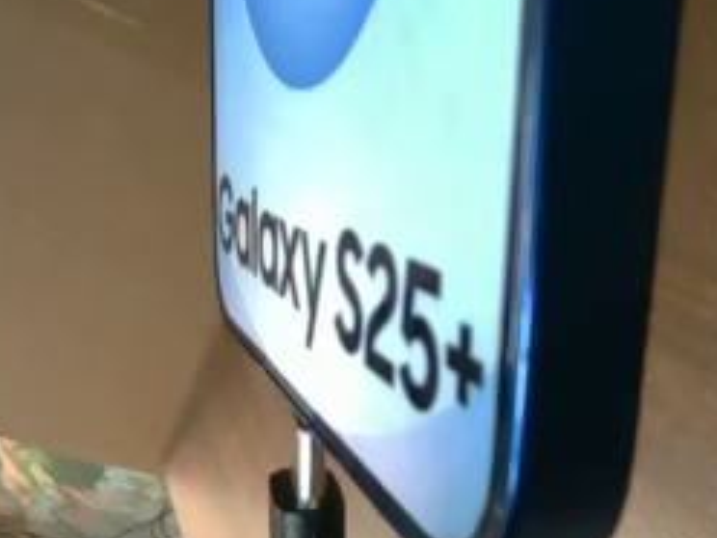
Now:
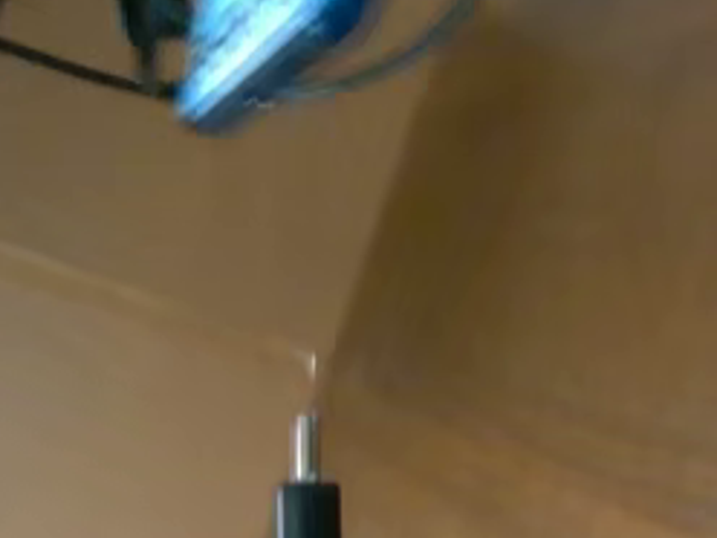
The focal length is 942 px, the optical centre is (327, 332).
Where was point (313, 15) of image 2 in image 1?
moved
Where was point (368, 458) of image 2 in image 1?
hidden
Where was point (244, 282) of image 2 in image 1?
hidden
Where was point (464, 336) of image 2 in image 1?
hidden
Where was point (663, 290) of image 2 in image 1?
[716, 85]
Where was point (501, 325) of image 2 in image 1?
hidden
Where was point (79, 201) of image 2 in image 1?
out of view
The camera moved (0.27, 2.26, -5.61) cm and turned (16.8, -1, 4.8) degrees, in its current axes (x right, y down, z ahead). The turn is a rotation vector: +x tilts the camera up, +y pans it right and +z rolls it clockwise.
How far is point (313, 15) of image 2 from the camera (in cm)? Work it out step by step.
Same point in image 1: it moved, so can't triangulate
Depth by eye ≈ 12.2 cm
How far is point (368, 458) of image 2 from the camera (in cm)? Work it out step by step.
Same point in image 1: hidden, so can't triangulate
Depth by eye ≈ 76.6 cm
